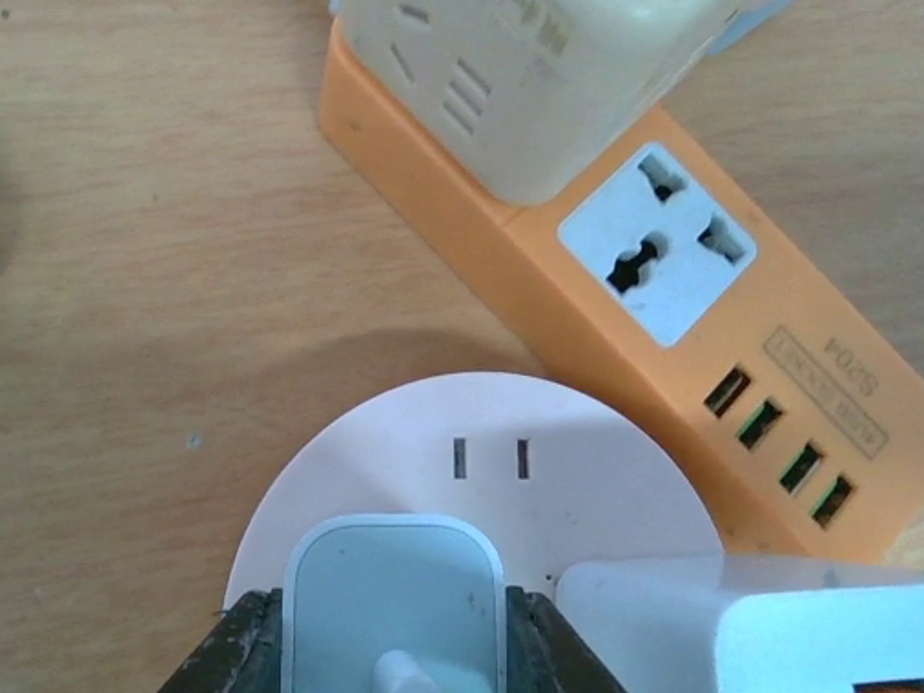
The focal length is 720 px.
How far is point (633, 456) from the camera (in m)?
0.138
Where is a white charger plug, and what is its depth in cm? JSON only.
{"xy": [811, 681], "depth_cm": 8.7}
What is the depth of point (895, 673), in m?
0.089
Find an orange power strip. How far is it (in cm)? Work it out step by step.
Position in the image: (811, 440)
Opposite edges: (540, 356), (727, 177)
Apparent span = sqrt((727 - 540)**2 + (356 - 177)**2) = 259 px
Actual span ~ 5.5 cm
Depth = focal length * actual span / apparent span = 720 * 5.5 / 259 = 15.3 cm
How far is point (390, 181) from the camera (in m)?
0.162
